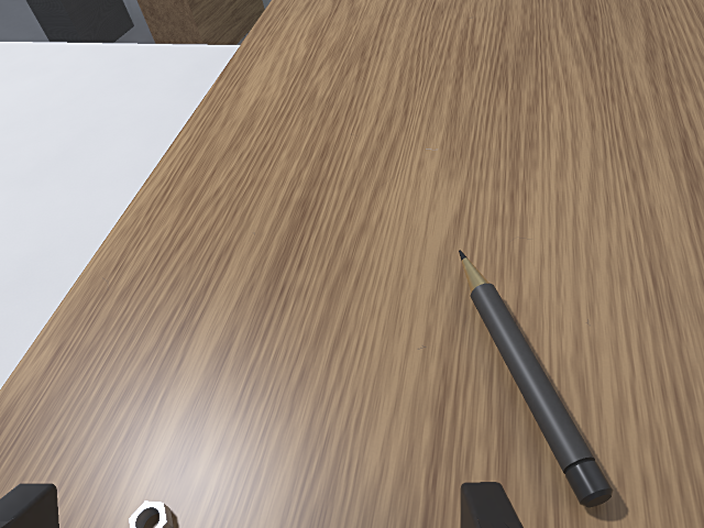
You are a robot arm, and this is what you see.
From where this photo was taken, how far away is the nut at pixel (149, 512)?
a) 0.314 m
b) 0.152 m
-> b
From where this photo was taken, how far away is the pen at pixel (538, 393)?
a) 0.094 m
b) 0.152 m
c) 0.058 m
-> b
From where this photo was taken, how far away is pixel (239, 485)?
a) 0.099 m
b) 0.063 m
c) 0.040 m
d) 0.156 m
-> d
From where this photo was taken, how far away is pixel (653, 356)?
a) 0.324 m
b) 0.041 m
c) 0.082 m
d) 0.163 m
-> d
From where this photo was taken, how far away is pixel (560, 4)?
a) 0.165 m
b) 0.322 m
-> b
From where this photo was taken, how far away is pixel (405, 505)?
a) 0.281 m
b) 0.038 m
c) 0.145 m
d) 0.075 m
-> c
